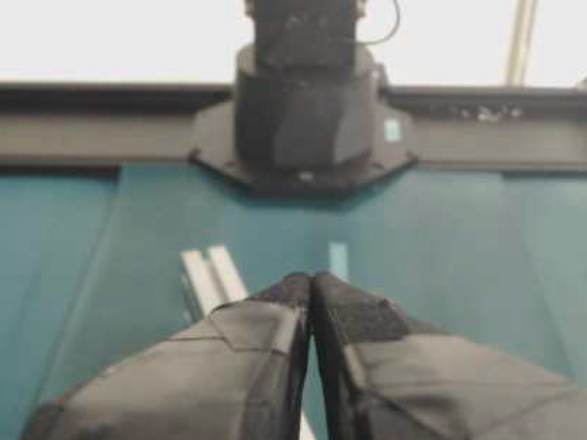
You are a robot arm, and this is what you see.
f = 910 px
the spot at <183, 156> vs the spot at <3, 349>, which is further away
the spot at <183, 156>

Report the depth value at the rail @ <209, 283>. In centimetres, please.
62.7 centimeters

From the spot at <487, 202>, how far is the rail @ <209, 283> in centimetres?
27.1 centimeters

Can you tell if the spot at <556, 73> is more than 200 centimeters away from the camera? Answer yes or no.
no

